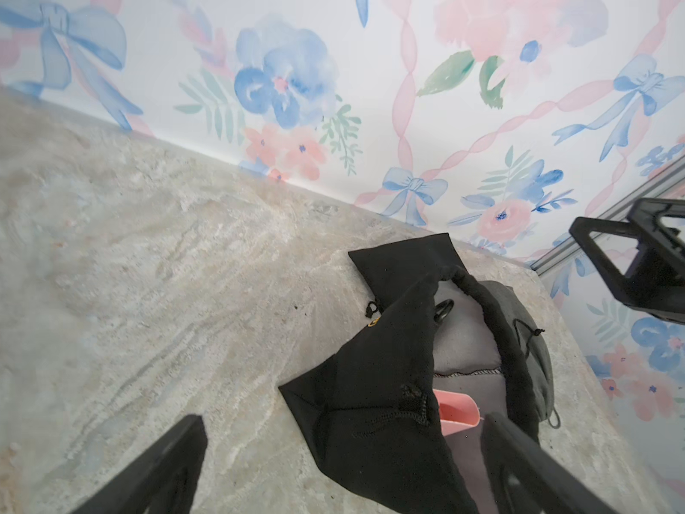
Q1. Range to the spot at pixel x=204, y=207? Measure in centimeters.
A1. It's roughly 41.1 cm from the lens.

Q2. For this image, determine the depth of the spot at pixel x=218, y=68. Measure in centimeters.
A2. I'd say 41.3 cm.

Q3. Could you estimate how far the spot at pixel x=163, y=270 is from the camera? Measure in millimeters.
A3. It's about 333 mm away.

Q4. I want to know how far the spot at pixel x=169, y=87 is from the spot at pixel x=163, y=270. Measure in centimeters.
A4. My estimate is 26.5 cm.

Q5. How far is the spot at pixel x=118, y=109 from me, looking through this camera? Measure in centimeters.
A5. That's 43.5 cm.

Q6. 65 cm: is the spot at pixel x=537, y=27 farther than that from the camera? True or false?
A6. False.

